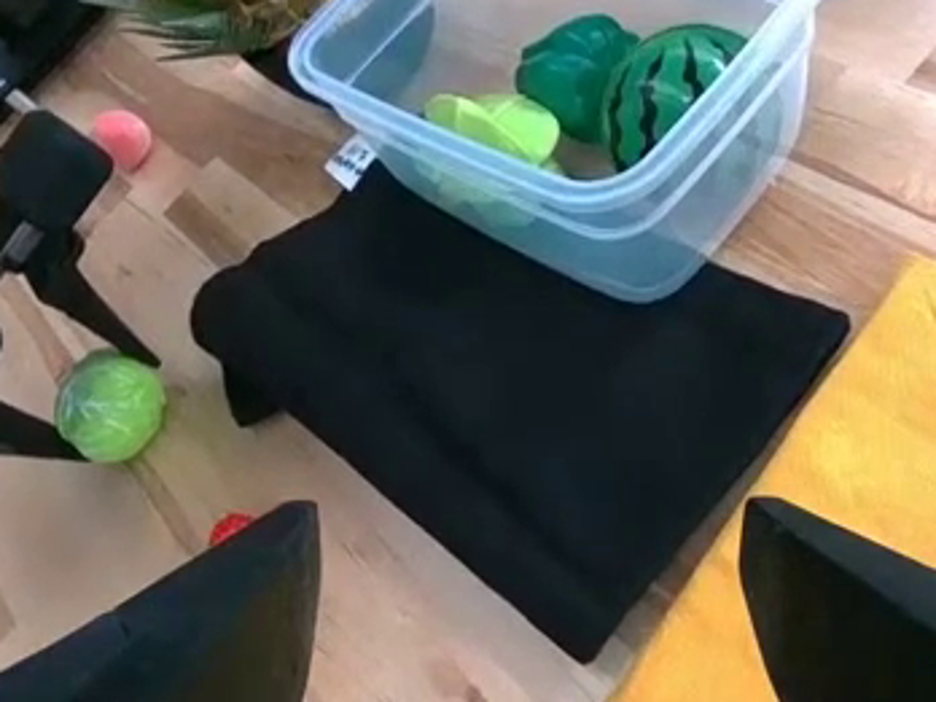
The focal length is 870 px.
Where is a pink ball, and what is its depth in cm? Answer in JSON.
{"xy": [122, 119], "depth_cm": 50.6}
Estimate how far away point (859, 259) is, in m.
0.301
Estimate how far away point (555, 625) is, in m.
0.278
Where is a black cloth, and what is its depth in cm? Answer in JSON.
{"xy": [552, 412], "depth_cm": 31.2}
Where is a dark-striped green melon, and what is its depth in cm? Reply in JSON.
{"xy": [665, 73], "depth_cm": 29.2}
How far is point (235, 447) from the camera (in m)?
0.387
